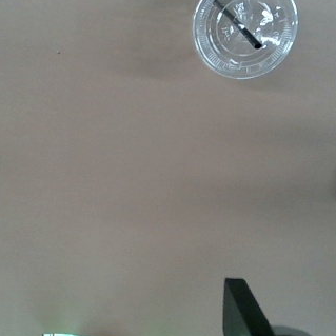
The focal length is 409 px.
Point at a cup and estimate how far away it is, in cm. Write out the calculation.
Location: (245, 25)
Edges: (193, 25), (298, 25)
Span in pixels = 298 - 193 = 105 px
True span ≈ 9.9 cm
Distance from the camera = focal length · true span / span in pixels = 409 · 9.9 / 105 = 38.6 cm
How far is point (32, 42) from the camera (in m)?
0.536
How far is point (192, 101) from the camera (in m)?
0.554
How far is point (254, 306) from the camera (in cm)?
12.6
